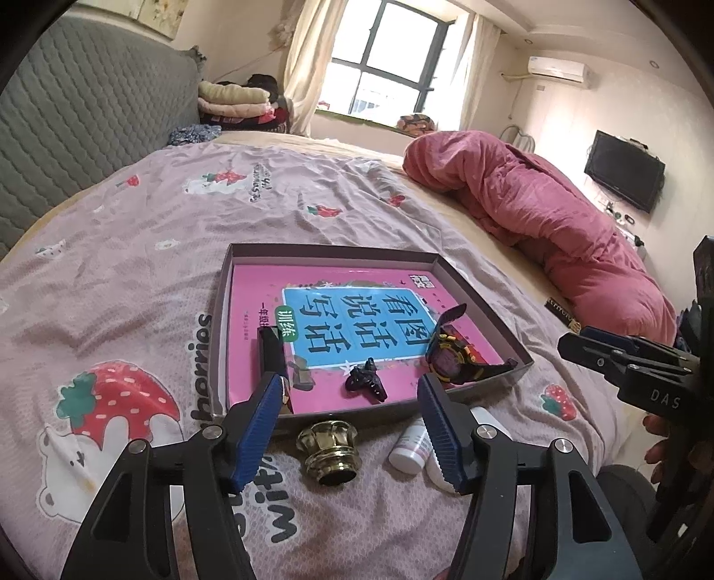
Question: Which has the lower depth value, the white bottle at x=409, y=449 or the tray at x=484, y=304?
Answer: white bottle

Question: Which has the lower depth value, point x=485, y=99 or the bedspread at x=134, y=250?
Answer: bedspread at x=134, y=250

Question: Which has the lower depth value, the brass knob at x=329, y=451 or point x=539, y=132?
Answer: brass knob at x=329, y=451

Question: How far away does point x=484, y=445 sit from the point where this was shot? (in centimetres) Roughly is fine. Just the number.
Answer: 7

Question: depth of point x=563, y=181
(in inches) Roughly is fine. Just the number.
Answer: 24

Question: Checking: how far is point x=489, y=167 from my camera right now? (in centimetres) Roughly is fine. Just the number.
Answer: 76

